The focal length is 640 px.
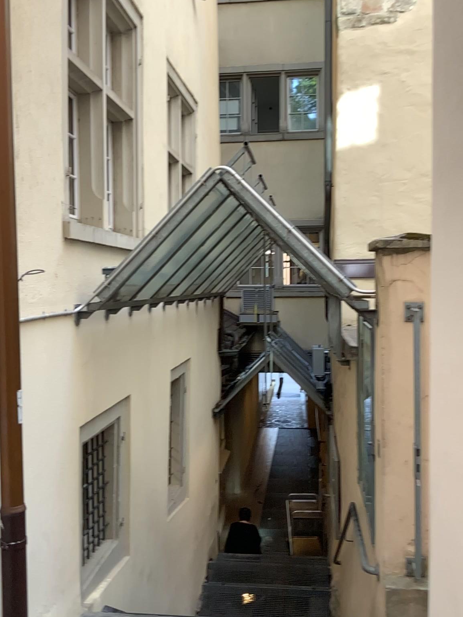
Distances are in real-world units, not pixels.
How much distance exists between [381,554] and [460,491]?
6.65 ft

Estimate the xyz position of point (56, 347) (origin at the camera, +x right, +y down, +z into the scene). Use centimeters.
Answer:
(-101, 22, 369)

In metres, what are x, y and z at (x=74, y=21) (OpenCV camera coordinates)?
(-1.02, -1.86, 4.13)

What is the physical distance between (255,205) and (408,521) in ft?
6.45

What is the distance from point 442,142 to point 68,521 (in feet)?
10.2

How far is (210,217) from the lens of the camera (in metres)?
4.39

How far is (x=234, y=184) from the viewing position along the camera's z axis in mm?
3852

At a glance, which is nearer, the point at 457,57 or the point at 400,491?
the point at 457,57

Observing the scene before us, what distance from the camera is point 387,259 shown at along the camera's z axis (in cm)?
340

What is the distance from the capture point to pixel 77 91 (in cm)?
414

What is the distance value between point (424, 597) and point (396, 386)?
105 cm

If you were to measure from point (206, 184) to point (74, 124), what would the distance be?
0.94 meters

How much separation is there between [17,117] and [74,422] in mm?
1829

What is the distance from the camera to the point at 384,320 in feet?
11.2

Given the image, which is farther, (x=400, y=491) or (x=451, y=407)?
(x=400, y=491)

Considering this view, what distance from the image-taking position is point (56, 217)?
3682mm

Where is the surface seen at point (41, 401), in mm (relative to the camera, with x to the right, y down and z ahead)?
(-1037, 505, 3498)

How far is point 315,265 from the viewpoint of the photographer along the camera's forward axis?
3948 millimetres

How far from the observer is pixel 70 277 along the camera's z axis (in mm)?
3910

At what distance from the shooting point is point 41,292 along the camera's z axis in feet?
11.4
